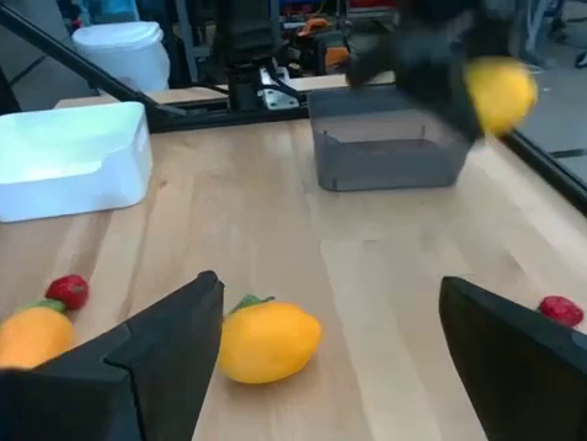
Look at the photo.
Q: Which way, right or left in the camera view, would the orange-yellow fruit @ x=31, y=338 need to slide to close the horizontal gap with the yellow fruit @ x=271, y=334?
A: right
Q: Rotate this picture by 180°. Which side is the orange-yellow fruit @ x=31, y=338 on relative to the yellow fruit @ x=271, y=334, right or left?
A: right
